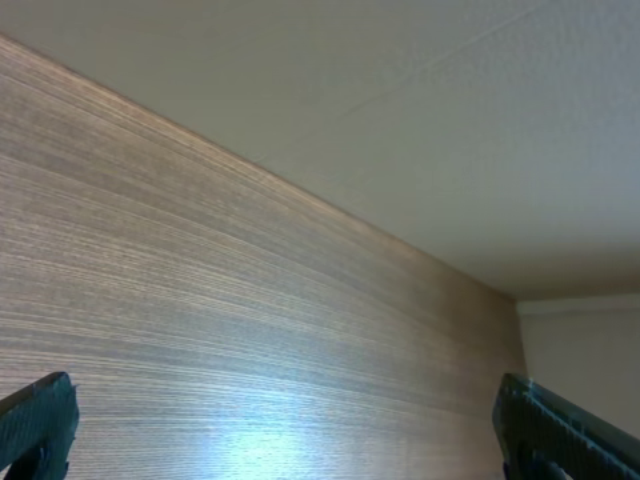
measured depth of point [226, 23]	308 mm
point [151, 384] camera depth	341 mm
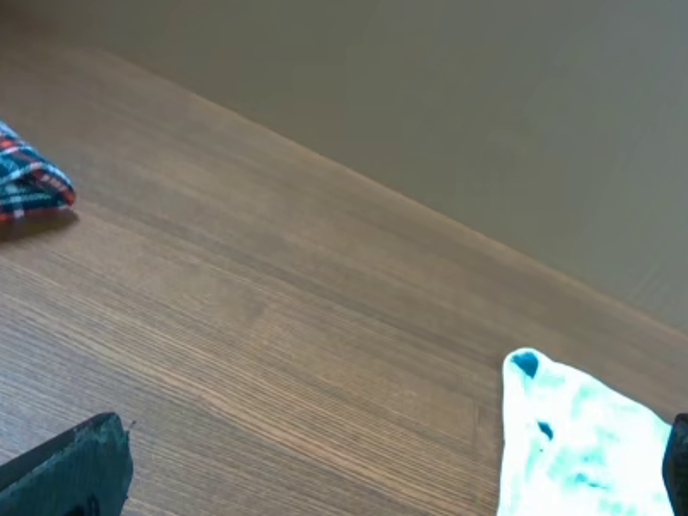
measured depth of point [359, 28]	554 mm
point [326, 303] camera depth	412 mm
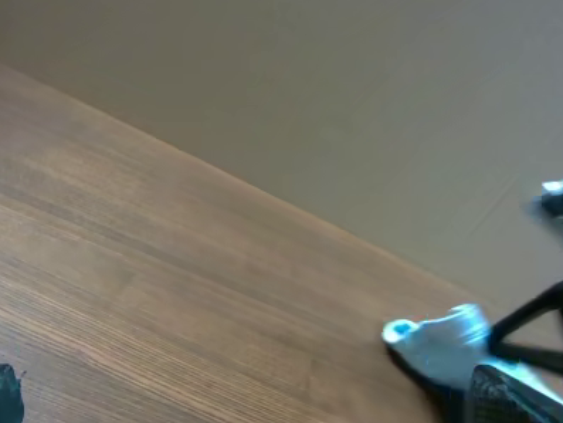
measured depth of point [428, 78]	551 mm
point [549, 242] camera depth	623 mm
